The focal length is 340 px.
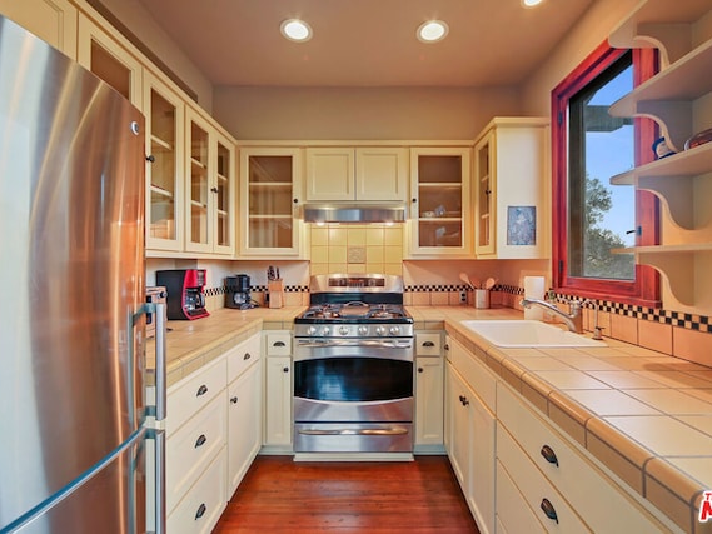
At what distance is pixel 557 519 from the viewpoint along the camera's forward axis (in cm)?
89

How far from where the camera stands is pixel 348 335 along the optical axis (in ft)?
6.95

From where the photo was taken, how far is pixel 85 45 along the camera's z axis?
1.17m

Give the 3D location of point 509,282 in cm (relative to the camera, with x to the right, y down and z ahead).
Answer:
(119, 12, 264)

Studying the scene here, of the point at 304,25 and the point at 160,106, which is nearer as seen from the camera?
the point at 160,106

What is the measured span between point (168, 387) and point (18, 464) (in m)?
0.58

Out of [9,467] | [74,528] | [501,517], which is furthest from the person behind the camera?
[501,517]

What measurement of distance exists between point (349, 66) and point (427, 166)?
0.88 m

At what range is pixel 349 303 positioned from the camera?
106 inches

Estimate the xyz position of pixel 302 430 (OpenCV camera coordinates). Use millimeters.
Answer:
(-332, 1014, 2131)

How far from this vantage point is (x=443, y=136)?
8.84 feet

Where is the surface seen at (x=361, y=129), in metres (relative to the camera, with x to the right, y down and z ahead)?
(0.04, -1.09, 2.71)

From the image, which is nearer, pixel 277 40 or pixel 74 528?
pixel 74 528

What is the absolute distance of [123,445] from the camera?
0.82m

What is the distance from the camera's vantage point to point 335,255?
109 inches

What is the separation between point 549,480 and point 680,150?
1.14m

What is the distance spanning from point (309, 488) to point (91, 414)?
153cm

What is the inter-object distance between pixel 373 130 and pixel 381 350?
170 centimetres

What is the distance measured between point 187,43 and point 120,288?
2.04 m

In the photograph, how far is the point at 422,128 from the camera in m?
2.71

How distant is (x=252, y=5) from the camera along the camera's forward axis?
5.99ft

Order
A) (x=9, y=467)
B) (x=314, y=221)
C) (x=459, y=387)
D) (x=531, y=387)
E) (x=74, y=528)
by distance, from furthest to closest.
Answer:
1. (x=314, y=221)
2. (x=459, y=387)
3. (x=531, y=387)
4. (x=74, y=528)
5. (x=9, y=467)

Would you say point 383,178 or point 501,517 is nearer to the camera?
point 501,517
